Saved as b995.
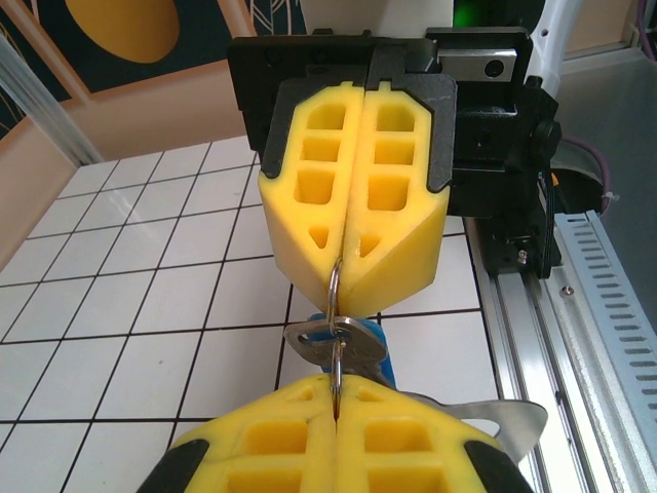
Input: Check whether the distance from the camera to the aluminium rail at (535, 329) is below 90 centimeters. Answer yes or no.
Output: Yes
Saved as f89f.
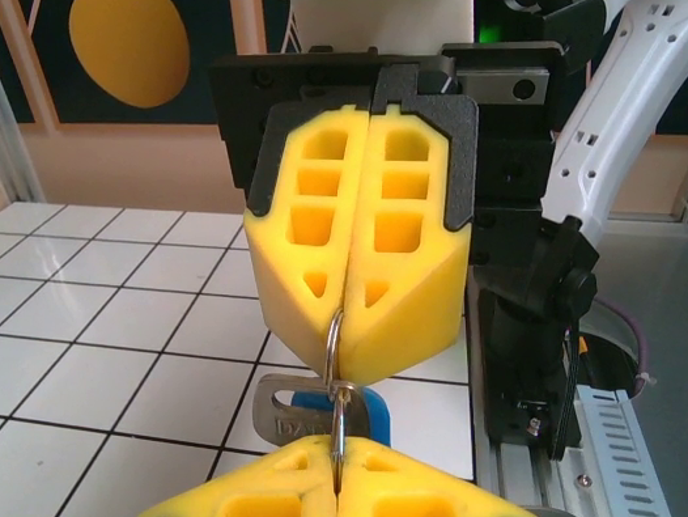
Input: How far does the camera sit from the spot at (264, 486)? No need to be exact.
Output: 7 centimeters
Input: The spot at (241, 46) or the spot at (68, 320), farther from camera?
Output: The spot at (241, 46)
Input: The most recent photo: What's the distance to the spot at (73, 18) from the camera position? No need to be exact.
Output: 71 centimeters
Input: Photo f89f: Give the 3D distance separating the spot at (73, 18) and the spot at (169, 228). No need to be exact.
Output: 32 centimeters
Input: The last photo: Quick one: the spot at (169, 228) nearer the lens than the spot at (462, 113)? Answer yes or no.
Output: No
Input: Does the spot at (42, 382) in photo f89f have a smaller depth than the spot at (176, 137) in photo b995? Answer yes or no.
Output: Yes
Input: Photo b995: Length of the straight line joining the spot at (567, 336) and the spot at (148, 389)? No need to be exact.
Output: 41 centimeters
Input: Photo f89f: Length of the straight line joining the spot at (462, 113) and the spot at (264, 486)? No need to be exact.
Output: 9 centimeters
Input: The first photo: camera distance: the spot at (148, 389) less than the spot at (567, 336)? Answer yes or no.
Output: No
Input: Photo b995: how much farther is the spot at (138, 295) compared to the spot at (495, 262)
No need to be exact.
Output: 12 centimeters
